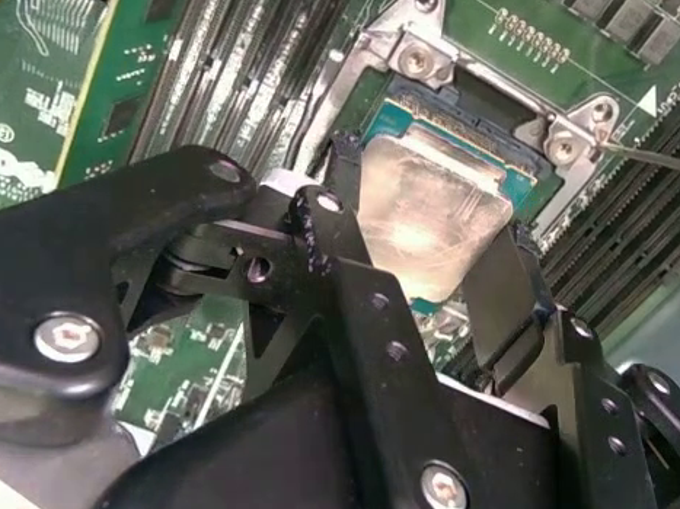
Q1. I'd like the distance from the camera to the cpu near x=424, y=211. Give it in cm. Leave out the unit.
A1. 14.5

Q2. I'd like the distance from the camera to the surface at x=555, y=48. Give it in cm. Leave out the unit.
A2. 14.0

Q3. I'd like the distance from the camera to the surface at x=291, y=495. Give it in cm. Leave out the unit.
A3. 6.1

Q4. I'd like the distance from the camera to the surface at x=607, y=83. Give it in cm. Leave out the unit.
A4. 14.4

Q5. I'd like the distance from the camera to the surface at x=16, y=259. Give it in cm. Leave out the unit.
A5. 6.9

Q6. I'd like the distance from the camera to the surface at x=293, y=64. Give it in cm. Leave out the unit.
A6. 14.7

